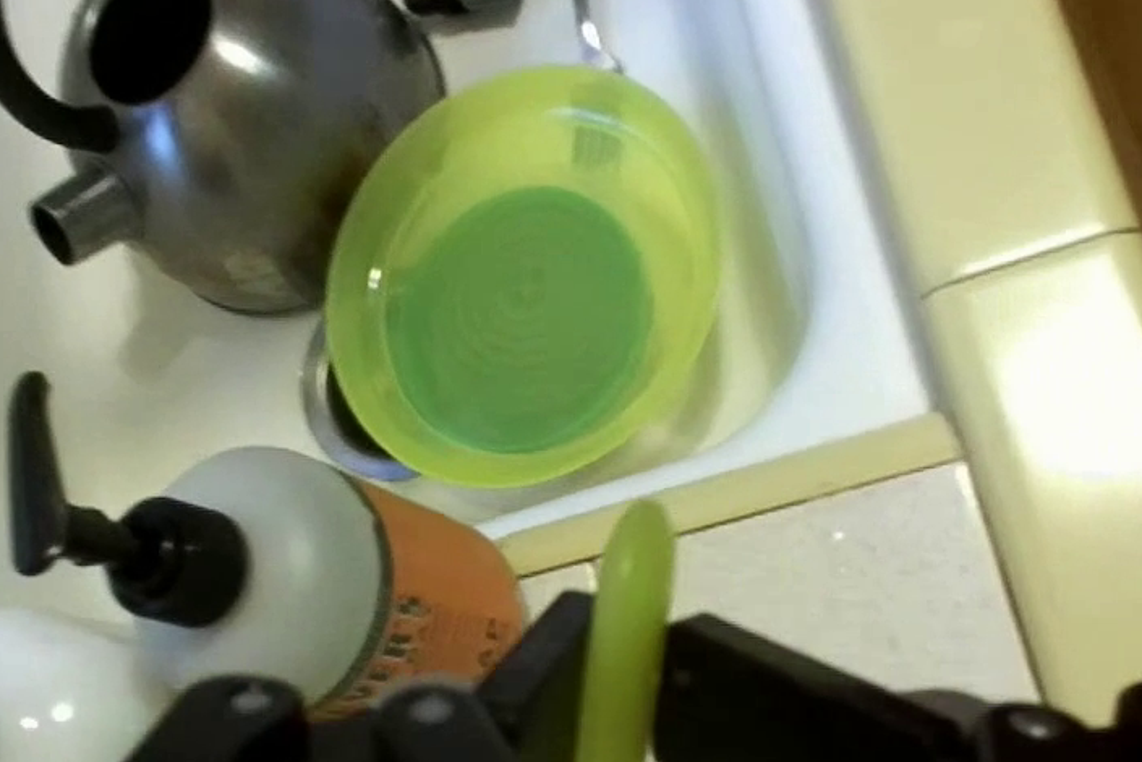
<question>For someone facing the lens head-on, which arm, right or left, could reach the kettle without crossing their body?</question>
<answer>right</answer>
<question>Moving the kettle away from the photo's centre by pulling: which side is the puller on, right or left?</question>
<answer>left</answer>
